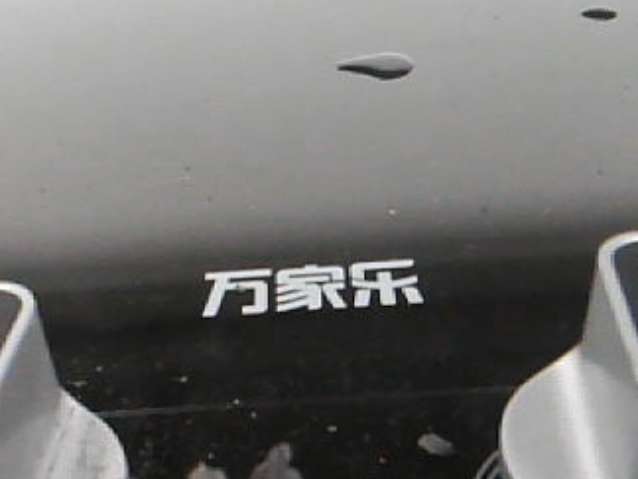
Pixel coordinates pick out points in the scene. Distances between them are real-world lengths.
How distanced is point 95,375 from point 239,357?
0.030 metres

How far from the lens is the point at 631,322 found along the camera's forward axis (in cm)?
13.8

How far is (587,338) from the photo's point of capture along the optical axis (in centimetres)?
15.1

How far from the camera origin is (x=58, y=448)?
0.500 ft

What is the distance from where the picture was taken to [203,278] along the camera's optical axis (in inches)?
8.70

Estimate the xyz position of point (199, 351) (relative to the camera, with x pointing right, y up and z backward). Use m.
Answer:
(-0.025, -0.023, -0.199)

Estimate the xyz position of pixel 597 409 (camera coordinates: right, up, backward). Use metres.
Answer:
(0.040, -0.024, -0.144)

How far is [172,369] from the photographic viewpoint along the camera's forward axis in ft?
0.638

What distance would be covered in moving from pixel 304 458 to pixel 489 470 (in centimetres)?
3.2

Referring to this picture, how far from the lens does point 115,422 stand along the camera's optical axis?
0.182m

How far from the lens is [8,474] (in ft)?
0.449

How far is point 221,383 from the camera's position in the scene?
191mm

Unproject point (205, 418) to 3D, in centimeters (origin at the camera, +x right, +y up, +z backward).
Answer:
(-2.1, -3.4, -18.2)

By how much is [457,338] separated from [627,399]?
0.067 m

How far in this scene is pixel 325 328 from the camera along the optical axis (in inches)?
8.03

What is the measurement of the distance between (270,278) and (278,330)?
1.9 cm
